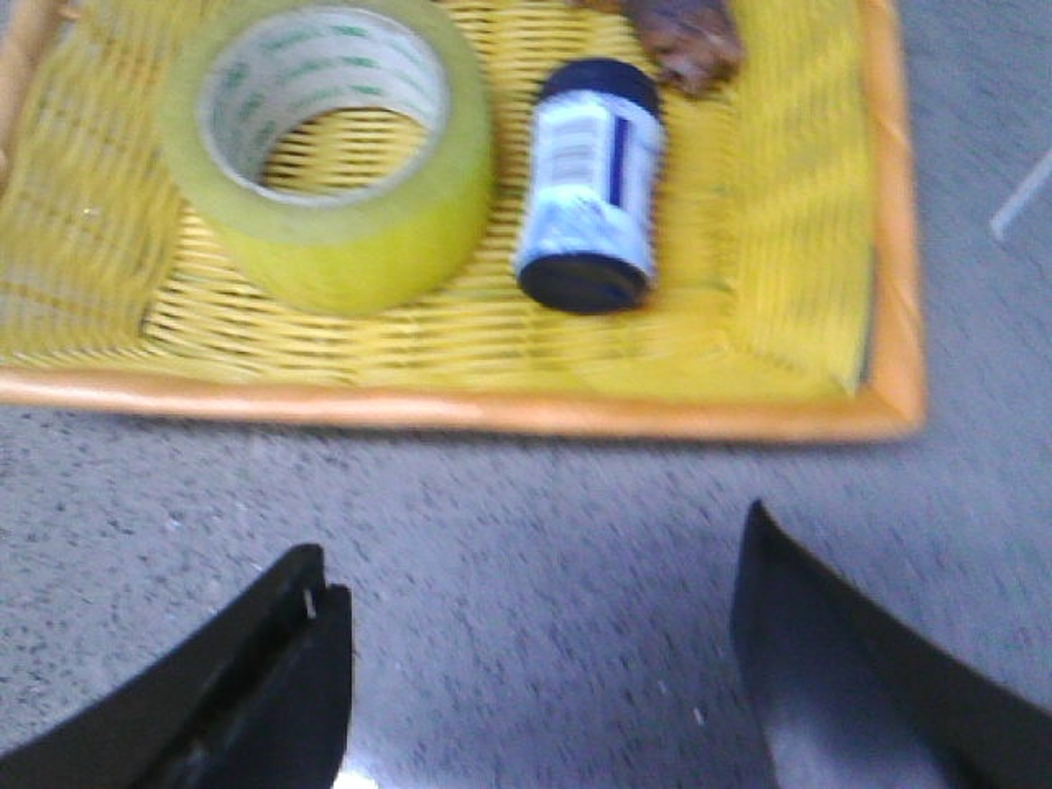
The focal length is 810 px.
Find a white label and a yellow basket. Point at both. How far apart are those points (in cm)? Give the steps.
White label: at (589, 181), depth ≈ 26.5 cm
Yellow basket: at (492, 410), depth ≈ 22.2 cm
Gap across the image ≈ 7.9 cm
Depth gap = 26.5 − 22.2 = 4.3 cm
Distance = √(gap across the image² + depth gap²) = √(7.9² + 4.3²) = 9.0 cm
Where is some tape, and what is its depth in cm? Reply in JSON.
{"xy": [339, 155], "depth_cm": 32.7}
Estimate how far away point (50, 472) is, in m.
0.285
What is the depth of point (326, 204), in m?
0.256
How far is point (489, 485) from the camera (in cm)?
28.3
